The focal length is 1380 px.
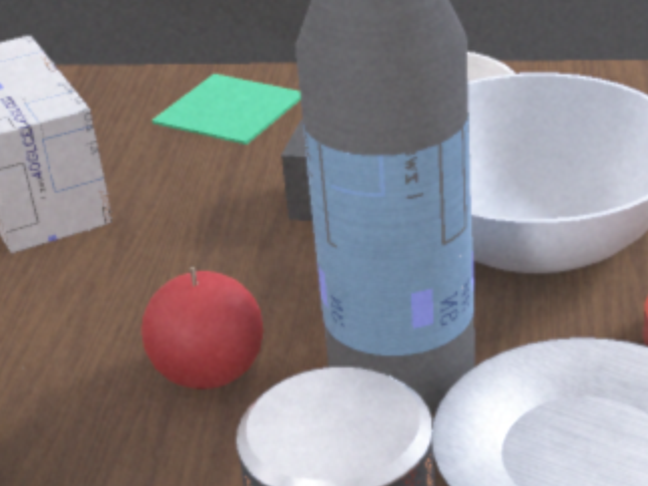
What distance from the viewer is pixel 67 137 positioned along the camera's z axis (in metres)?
0.83

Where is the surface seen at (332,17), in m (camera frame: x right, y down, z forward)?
(0.004, -0.095, 0.590)

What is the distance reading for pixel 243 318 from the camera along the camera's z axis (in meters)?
0.70

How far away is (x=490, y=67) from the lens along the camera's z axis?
0.96 m

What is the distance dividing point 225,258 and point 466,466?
0.24 meters

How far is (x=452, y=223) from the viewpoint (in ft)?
2.09

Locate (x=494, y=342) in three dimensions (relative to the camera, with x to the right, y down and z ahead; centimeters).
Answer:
(9.1, 5.3, 73.3)

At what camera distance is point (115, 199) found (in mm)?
890

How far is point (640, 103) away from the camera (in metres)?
0.82

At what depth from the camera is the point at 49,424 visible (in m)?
0.71

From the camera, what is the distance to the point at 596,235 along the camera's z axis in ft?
2.37

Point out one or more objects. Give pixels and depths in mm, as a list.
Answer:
- box (23,143): 816 mm
